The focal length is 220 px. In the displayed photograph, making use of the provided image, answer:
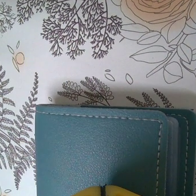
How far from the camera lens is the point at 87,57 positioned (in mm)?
120

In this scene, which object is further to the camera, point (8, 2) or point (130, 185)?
point (8, 2)

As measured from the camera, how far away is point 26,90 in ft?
0.458

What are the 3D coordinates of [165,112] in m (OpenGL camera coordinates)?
(0.030, -0.007, -0.099)

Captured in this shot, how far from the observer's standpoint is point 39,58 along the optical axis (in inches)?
5.28

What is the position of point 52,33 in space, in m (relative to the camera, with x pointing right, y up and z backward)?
(-0.026, 0.036, -0.129)

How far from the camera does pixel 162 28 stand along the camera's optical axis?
0.103m

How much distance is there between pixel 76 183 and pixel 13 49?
0.092m

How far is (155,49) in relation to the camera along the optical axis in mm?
105

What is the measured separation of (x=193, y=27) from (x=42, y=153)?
0.091 metres

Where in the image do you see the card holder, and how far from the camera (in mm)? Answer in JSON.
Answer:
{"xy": [98, 147], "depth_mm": 97}

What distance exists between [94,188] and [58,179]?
29mm

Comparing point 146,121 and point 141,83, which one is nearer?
point 146,121

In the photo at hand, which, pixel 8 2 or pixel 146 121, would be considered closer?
pixel 146 121

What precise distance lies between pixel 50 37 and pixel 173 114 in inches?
3.16

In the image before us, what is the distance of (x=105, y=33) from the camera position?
0.378 ft

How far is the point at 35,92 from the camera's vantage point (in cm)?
13.6

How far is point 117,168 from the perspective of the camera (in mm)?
93
